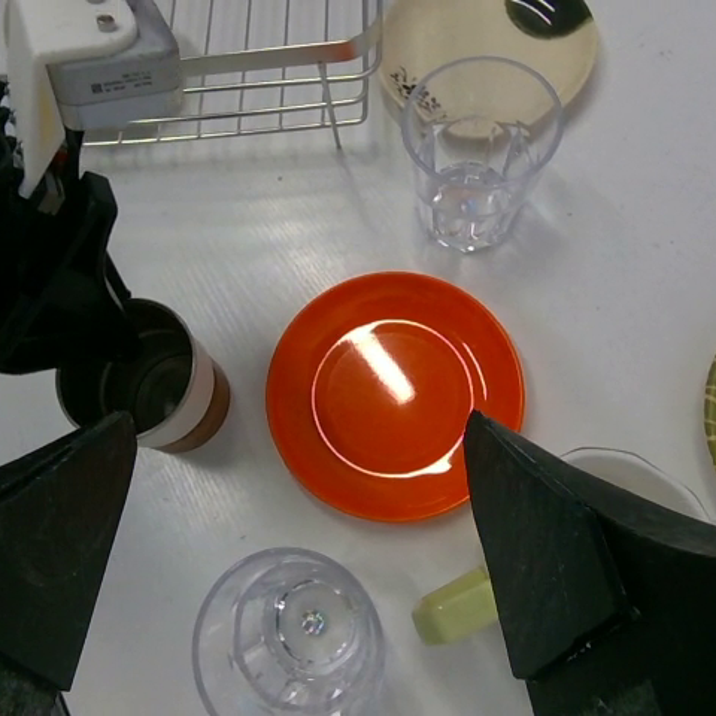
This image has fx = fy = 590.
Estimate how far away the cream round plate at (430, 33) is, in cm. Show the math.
True size ≈ 14.6 cm
Edges: (384, 52), (597, 52)
Size in pixels = 597 - 384 = 213 px
Depth = focal length · true size / size in pixels = 590 · 14.6 / 213 = 40.4 cm
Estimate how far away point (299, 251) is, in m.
0.400
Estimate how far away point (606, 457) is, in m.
0.232
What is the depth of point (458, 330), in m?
0.358
